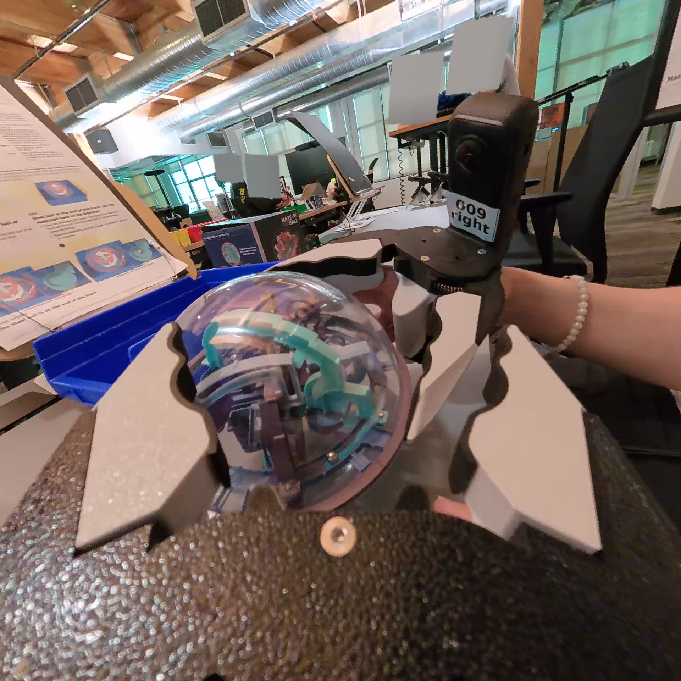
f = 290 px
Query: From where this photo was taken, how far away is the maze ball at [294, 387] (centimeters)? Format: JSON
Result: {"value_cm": 12.9}
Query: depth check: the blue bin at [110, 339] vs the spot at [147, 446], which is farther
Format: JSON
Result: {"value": "blue bin at [110, 339]"}
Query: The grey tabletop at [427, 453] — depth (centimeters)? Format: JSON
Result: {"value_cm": 22.1}
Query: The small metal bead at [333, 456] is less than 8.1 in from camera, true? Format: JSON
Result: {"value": true}
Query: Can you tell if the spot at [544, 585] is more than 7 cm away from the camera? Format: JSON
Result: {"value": false}
